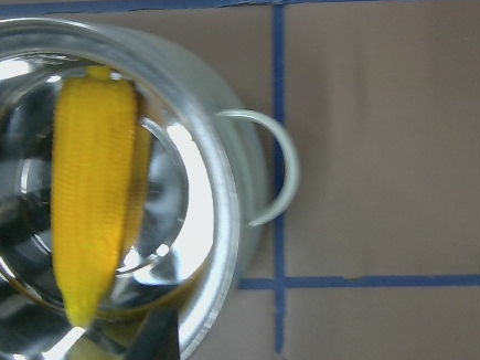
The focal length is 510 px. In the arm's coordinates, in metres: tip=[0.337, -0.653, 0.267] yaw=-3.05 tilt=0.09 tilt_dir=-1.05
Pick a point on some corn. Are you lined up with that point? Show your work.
Corn: at (96, 216)
Spot straight below the gripper: (324, 196)
Offset right in the picture ≈ -0.155 m
Offset up in the picture ≈ 0.001 m
Picture right, in the arm's axes = (cos(yaw), sin(yaw)) = (cos(-3.05), sin(-3.05)) = (-0.996, -0.091)
Picture up, in the arm's axes = (-sin(yaw), cos(yaw)) = (0.091, -0.996)
Move = offset right × picture right + offset up × picture up = -0.155 × (-0.996, -0.091) + 0.001 × (0.091, -0.996) = (0.154, 0.013) m
New position = tip + move = (0.337, -0.653) + (0.154, 0.013) = (0.491, -0.640) m
Distance to move = √(0.154² + 0.013²) = 0.155 m
Lined up (within 0.02 m)? 0.155 ≥ 0.02, so no
